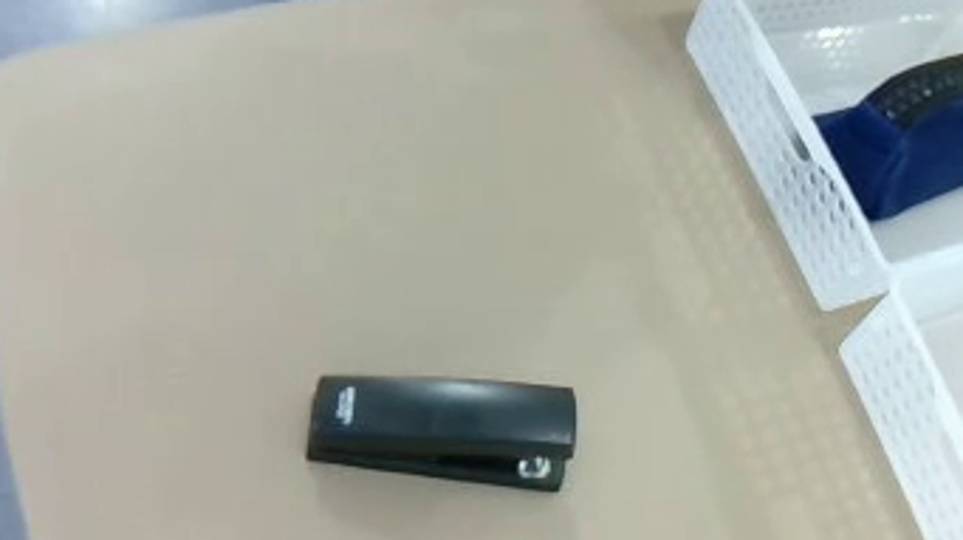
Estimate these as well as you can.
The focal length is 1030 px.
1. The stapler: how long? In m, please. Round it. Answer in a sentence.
It comes to about 0.11 m.
